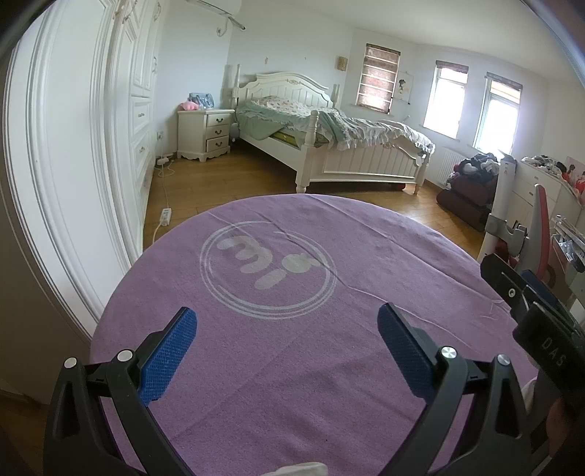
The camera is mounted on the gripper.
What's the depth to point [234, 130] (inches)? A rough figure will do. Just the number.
110
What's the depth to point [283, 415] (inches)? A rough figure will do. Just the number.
5
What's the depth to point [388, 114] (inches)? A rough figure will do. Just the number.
140
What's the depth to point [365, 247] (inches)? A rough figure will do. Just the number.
12
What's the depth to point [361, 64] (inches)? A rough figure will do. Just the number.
122
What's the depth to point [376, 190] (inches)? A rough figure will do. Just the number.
93
